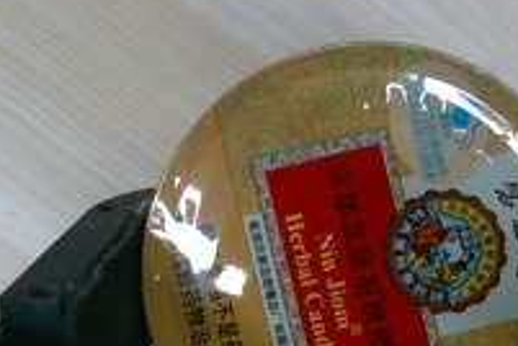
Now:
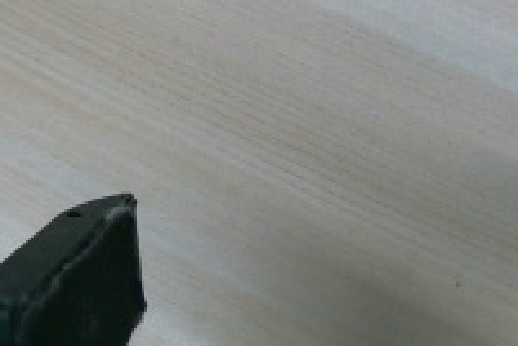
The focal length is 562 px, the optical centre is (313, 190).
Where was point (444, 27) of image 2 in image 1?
out of view
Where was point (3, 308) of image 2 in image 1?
on the gripper
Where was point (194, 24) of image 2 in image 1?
hidden
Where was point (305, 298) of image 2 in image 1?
out of view
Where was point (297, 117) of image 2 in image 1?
hidden
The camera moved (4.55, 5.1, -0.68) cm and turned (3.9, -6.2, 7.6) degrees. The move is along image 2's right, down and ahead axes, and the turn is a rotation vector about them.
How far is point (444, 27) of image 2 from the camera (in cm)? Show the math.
Match in image 1: out of view, so can't triangulate
Depth by eye ≈ 15.9 cm
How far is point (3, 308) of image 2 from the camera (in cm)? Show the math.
Match in image 1: it moves with the camera, so can't triangulate
Depth by eye ≈ 6.2 cm
